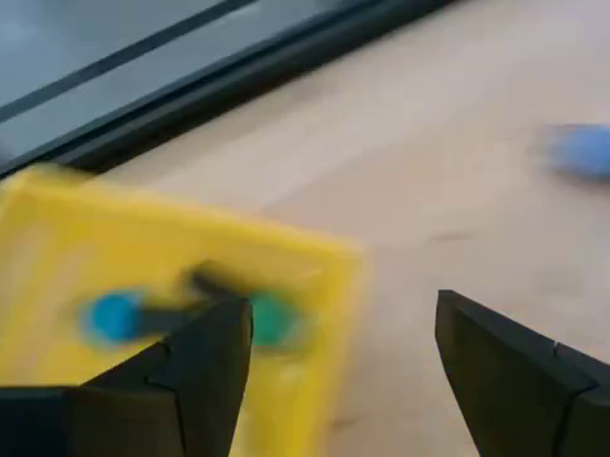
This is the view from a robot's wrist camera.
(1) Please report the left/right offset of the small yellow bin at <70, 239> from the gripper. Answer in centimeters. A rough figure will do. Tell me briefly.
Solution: 13 cm to the left or so.
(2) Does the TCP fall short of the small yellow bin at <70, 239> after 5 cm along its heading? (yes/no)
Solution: yes
